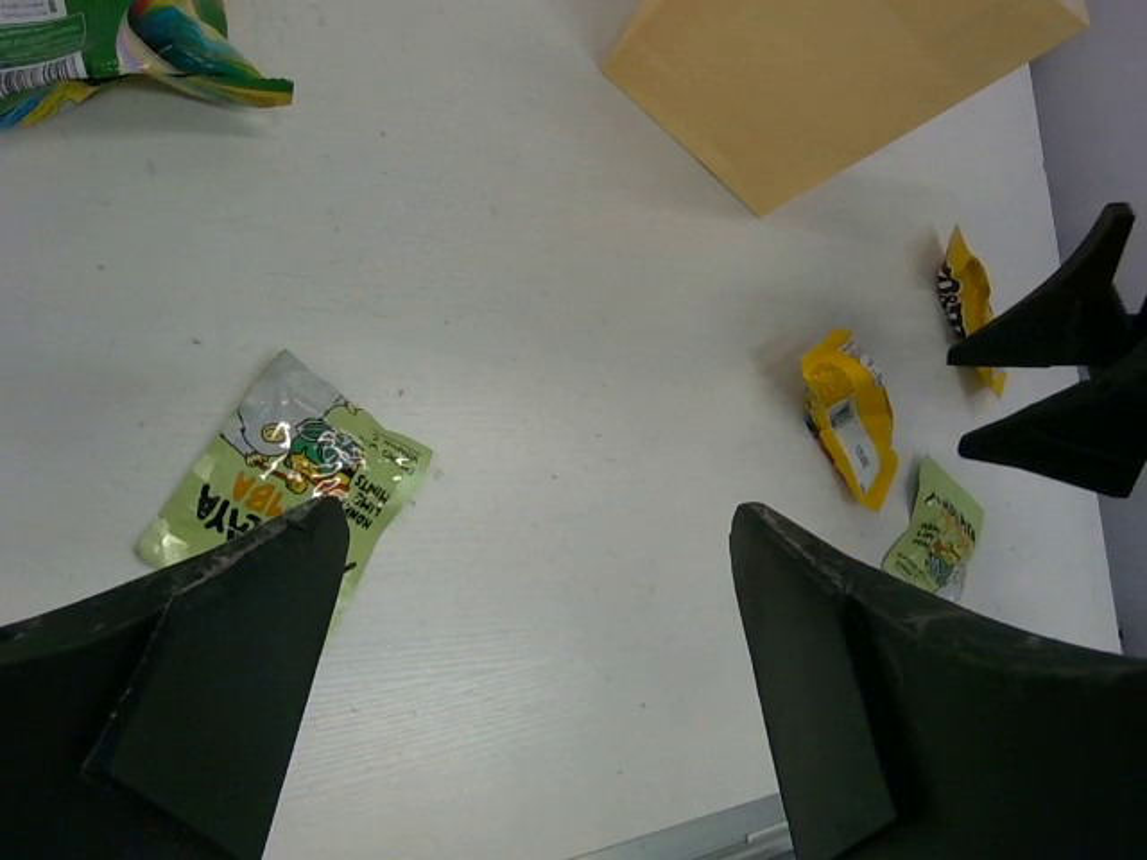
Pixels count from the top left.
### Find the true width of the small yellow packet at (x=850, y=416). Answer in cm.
5.3 centimeters

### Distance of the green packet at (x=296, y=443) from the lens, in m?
0.326 meters or so.

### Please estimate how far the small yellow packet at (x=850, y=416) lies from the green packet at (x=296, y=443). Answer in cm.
I'd say 35.7 centimeters.

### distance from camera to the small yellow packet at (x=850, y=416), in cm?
The small yellow packet at (x=850, y=416) sits about 48.1 centimeters away.

